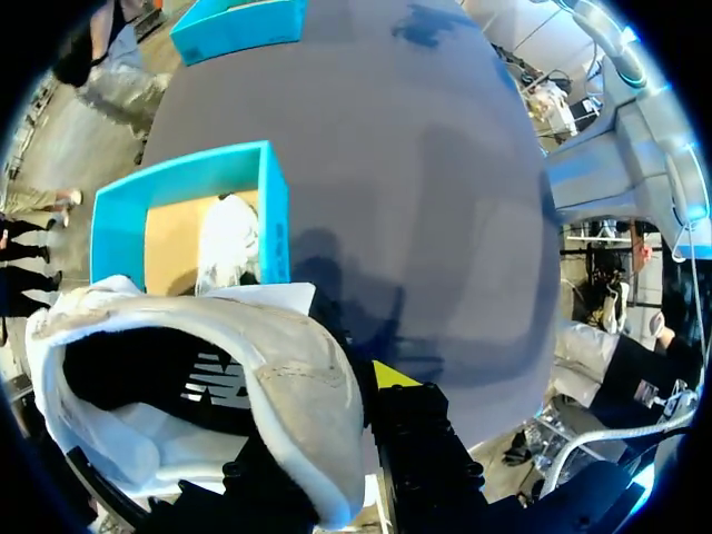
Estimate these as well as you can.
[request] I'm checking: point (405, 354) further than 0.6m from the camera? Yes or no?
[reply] No
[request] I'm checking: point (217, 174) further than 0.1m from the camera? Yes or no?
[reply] Yes
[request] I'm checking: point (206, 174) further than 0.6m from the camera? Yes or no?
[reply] No
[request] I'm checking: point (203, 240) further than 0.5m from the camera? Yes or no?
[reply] No
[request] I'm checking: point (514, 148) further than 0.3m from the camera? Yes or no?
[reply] Yes
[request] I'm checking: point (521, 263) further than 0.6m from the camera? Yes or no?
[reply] No
